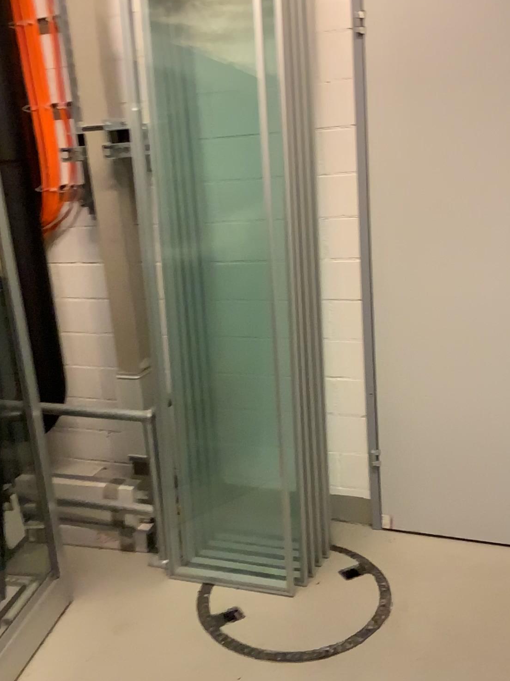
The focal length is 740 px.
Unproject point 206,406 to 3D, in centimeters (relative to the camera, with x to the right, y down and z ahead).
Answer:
(-20, 27, 298)

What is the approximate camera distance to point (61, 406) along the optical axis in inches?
124

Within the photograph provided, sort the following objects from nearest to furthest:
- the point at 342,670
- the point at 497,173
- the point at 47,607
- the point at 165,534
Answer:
1. the point at 342,670
2. the point at 497,173
3. the point at 47,607
4. the point at 165,534

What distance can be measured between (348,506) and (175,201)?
1.32 meters

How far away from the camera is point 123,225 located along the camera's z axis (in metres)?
2.63

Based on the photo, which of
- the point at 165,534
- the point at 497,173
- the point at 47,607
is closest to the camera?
the point at 497,173

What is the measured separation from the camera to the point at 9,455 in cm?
317

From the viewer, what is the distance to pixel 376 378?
2.65 m

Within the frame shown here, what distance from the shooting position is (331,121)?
7.97 feet

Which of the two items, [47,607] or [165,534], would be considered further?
[165,534]

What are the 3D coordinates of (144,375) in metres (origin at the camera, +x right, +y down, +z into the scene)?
(-0.40, 0.12, 2.65)

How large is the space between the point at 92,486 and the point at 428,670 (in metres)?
1.53

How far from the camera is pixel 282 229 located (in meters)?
2.43

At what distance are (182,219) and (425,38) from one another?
102 centimetres

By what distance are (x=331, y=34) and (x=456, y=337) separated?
107cm

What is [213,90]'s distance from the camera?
2597 millimetres

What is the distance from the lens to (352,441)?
9.09ft

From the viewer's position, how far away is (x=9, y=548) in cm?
257

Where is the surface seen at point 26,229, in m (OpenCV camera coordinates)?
(-0.91, -0.44, 2.92)

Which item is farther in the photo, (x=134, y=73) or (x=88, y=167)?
(x=88, y=167)

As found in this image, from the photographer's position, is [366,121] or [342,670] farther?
[366,121]

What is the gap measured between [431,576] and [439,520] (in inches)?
10.9

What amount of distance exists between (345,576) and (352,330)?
85 cm
